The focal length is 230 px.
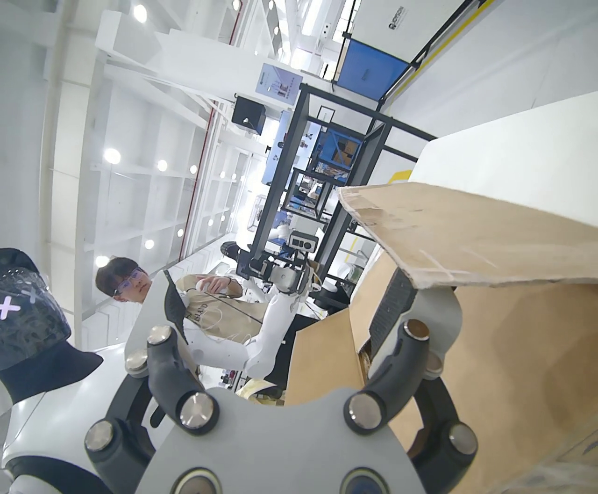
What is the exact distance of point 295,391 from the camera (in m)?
0.320

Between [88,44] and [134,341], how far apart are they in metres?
4.331

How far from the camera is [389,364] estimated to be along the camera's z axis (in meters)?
0.067

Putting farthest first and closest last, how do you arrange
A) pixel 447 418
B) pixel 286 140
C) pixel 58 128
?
1. pixel 58 128
2. pixel 286 140
3. pixel 447 418

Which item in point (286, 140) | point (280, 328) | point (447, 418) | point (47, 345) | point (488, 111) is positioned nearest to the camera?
point (447, 418)

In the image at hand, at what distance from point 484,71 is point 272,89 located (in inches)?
110.45

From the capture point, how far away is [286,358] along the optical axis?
887mm

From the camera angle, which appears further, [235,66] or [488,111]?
[235,66]

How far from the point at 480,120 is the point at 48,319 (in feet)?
7.090

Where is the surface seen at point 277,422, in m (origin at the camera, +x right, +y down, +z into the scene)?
(-0.004, 0.042, 0.053)

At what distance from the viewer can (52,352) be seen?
0.391 meters

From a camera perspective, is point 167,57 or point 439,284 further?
point 167,57

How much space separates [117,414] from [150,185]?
5201 mm

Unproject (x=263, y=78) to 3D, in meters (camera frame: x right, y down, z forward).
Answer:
(-0.473, -2.581, 3.316)

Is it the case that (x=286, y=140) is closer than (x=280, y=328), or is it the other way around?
(x=280, y=328)

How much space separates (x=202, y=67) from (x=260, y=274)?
163.69 inches

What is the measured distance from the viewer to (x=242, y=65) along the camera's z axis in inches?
128.48

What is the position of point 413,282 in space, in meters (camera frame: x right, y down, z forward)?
(0.042, 0.013, 0.079)

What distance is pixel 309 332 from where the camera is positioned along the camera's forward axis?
17.03 inches

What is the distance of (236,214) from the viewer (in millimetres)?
6261

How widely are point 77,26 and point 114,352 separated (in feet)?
14.091

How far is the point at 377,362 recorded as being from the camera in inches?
2.89

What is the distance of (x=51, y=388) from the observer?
1.155 feet
